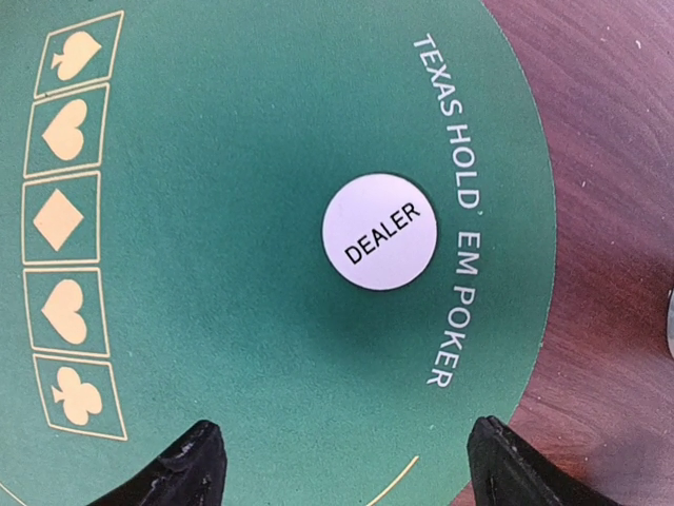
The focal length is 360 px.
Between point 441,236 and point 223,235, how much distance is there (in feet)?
0.302

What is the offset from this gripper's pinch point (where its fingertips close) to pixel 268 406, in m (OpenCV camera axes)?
(-0.035, 0.014, 0.053)

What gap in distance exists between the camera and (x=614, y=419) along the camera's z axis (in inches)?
6.33

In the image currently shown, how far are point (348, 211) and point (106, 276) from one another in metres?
0.114

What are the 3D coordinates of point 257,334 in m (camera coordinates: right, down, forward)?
(-0.036, 0.035, 0.144)

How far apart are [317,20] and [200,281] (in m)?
0.130

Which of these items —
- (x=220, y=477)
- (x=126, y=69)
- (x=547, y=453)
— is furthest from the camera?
(x=547, y=453)

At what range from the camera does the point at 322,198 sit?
0.475 feet

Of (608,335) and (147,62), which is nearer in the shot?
(147,62)

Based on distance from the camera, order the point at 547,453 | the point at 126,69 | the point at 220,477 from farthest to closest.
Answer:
the point at 547,453
the point at 126,69
the point at 220,477

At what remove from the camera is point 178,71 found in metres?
0.139

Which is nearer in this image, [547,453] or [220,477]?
[220,477]

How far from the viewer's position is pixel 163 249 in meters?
0.140

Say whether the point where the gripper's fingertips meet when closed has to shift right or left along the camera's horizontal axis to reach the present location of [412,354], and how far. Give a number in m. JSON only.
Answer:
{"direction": "right", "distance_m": 0.029}

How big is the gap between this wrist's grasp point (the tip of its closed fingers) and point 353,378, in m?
0.055

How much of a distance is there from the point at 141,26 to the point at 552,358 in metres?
0.271

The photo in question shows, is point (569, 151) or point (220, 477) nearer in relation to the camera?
point (220, 477)

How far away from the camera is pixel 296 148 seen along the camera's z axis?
144mm

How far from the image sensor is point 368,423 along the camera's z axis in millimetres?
148

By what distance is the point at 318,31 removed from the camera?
143 millimetres

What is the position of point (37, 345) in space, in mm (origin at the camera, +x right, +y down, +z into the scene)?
(-161, 50, 135)

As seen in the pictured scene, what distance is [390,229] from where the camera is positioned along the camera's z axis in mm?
145

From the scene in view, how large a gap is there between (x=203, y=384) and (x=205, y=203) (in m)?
0.079

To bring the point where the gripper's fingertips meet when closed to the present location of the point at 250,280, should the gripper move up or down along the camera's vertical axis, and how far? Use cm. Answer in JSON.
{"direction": "up", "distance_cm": 4.2}

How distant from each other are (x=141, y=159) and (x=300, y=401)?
12.9cm

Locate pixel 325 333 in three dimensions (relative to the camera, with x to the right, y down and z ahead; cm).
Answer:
(-0.7, 3.4, 14.6)

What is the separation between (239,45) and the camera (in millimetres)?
141
